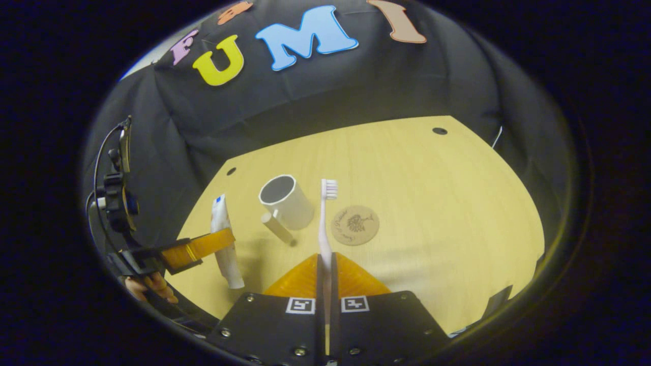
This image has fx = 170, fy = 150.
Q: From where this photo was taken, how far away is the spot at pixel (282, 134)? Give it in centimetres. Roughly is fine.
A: Around 69 cm
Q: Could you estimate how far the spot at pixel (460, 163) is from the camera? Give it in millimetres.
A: Around 292 mm
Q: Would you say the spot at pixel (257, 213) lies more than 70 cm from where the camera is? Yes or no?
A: No
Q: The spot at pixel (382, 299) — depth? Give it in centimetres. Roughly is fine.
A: Around 6 cm
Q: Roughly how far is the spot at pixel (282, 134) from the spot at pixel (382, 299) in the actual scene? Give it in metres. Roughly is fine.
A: Around 0.75 m
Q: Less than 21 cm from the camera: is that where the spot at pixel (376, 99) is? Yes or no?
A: No
